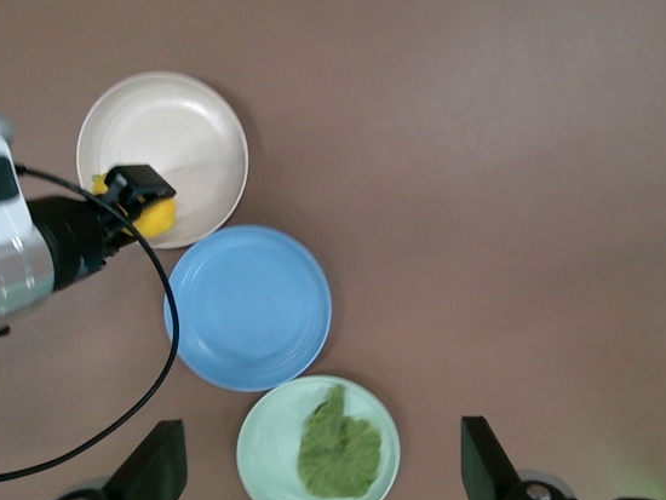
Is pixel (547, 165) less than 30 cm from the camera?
No
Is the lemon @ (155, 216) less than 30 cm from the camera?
No
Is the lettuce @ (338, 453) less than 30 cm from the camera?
No
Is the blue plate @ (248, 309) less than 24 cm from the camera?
No
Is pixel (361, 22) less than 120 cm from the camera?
Yes
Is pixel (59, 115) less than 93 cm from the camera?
Yes
